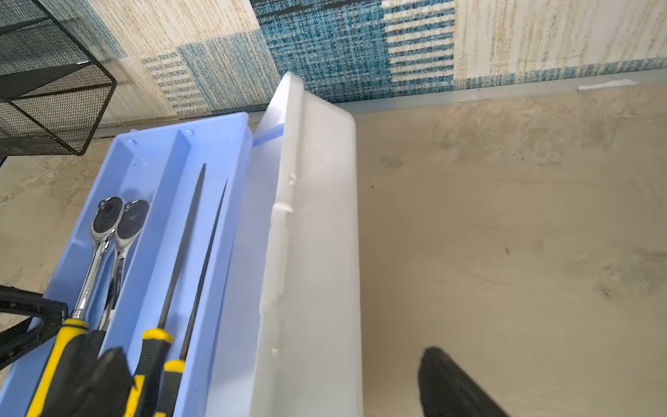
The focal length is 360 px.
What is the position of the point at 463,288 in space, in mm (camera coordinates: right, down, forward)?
(102, 59, 325)

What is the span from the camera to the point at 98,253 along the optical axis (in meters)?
0.24

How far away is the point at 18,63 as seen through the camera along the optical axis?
48.3cm

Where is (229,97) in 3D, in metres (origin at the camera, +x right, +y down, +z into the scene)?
(-0.155, -0.154, 0.502)

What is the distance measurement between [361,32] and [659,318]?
0.33 meters

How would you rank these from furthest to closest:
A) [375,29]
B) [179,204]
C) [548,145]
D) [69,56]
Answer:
1. [69,56]
2. [375,29]
3. [548,145]
4. [179,204]

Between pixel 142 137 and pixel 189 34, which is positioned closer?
pixel 142 137

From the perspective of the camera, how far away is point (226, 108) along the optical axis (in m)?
0.52

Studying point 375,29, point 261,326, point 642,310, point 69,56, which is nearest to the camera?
point 261,326

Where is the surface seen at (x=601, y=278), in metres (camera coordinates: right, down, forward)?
(0.194, 0.046, 0.309)

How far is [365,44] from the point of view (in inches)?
16.21

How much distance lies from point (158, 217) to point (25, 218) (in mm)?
445

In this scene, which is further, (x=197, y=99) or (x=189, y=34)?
(x=197, y=99)

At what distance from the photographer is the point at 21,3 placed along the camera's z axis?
39.4cm

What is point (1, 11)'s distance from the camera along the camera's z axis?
40.6 cm

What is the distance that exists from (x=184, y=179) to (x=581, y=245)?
31.5 centimetres

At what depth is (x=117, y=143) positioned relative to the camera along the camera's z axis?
0.882ft

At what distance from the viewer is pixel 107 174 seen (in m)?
0.26

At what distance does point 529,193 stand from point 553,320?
0.334ft

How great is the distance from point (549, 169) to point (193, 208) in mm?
313

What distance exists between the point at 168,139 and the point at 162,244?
80mm

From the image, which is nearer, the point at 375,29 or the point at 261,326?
the point at 261,326

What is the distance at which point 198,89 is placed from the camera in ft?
1.62
